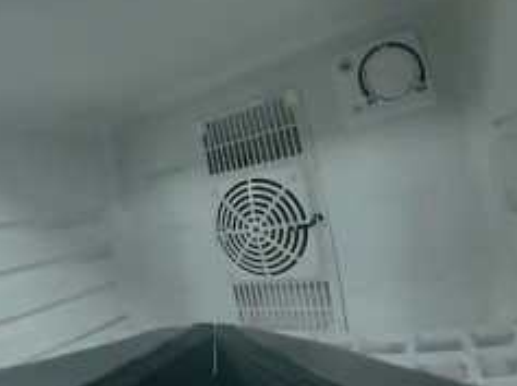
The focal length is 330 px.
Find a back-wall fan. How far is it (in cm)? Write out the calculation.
Position in the image: (260, 221)
Opposite edges: (225, 190), (298, 263)
Span in pixels = √((298 - 225)² + (263 - 190)²) = 103 px
Physical span ≈ 8.3 cm
Distance from the camera = focal length · physical span / span in pixels = 330 · 8.3 / 103 = 26.6 cm
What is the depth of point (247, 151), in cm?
27.2
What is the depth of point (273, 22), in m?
0.20
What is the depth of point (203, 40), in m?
0.21
